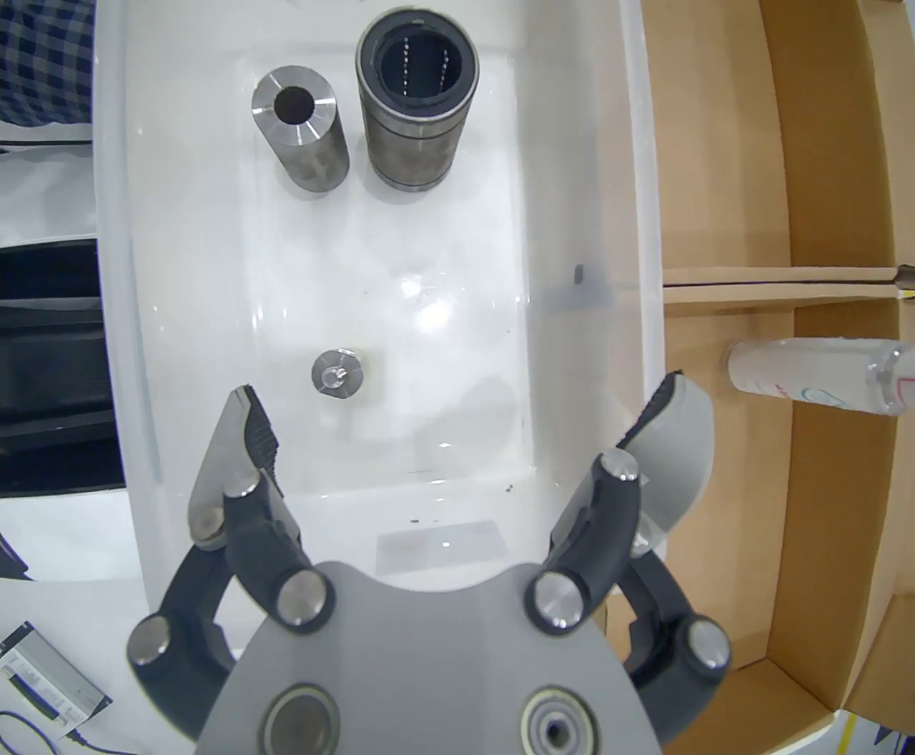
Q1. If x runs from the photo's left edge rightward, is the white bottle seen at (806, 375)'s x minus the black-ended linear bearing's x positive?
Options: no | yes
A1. yes

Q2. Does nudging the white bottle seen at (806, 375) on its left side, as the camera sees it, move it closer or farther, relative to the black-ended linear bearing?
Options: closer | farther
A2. farther

